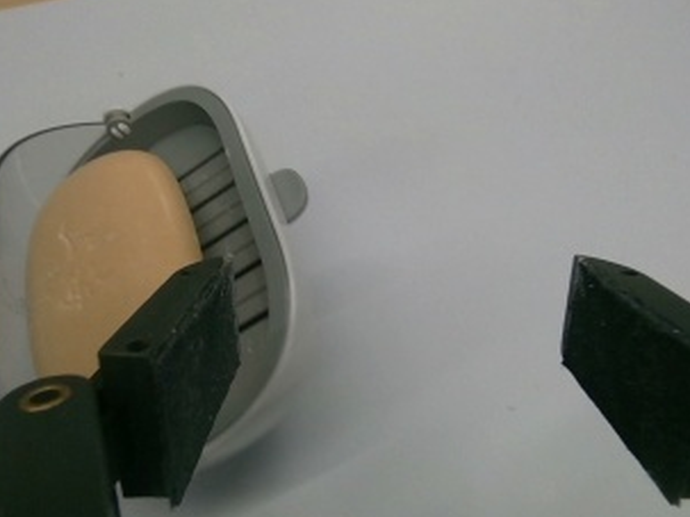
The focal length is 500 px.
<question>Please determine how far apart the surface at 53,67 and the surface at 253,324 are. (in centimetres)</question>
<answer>22.0cm</answer>
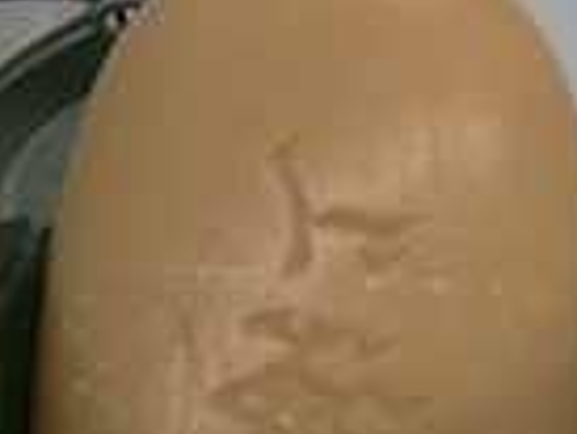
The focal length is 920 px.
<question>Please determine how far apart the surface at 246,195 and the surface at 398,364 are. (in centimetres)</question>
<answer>2.0cm</answer>
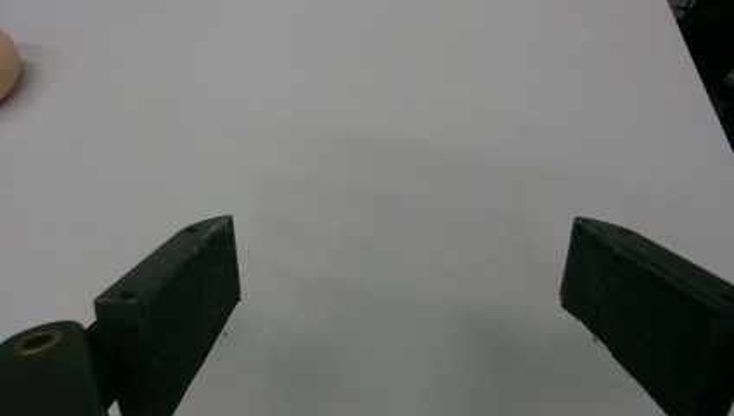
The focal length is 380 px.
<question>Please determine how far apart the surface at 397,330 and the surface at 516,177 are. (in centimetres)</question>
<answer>8.0cm</answer>
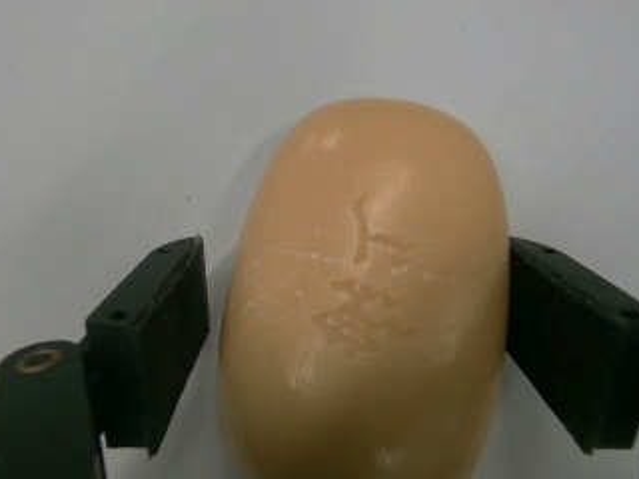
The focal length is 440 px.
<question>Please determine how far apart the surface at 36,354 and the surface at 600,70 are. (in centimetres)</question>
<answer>15.0cm</answer>
